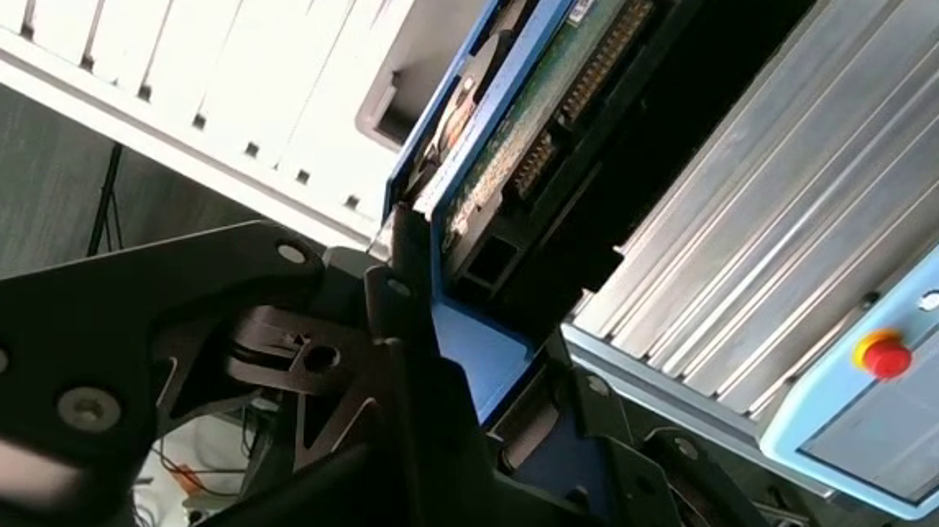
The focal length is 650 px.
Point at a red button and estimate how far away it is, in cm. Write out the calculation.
Pixel: (885, 355)
Edge pixels: (868, 333), (894, 377)
Apparent size = sqrt((894 - 868)^2 + (377 - 333)^2) = 51 px
Physical size ≈ 3.6 cm
Distance from the camera = focal length * physical size / apparent size = 650 * 3.6 / 51 = 45.9 cm
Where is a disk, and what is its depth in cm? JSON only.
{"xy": [549, 120], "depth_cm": 11.4}
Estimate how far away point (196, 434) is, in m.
1.47
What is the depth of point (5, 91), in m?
1.18
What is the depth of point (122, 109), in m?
0.44
